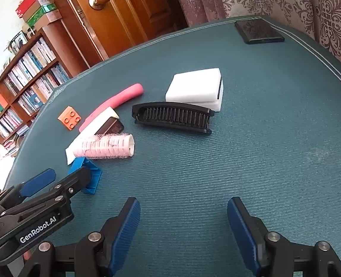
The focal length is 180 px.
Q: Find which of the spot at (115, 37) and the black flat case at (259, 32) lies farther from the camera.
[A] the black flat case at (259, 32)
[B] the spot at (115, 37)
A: B
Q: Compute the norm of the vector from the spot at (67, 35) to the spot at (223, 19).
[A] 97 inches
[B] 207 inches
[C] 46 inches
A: C
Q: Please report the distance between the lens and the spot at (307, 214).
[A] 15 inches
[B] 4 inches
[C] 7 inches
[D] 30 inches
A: B
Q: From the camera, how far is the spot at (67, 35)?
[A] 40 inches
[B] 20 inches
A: A
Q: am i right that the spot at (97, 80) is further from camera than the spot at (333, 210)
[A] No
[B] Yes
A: B
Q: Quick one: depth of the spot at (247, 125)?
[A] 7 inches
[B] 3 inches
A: A
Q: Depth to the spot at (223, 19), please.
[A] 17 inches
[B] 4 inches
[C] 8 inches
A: A
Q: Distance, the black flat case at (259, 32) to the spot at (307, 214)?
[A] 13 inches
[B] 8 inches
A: A
